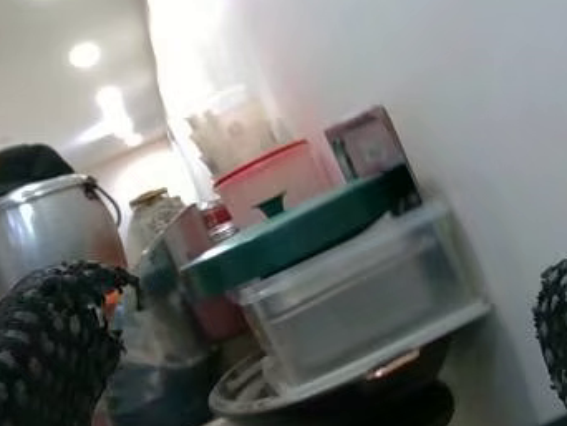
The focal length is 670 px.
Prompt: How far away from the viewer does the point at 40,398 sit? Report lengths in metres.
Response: 0.072 m

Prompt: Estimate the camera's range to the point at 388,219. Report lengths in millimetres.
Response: 849 mm

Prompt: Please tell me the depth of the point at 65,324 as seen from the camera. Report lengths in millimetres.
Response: 82 mm

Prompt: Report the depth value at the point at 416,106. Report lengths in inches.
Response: 32.0 in

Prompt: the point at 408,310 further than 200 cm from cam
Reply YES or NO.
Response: NO

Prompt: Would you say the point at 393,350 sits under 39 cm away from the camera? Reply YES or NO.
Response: NO

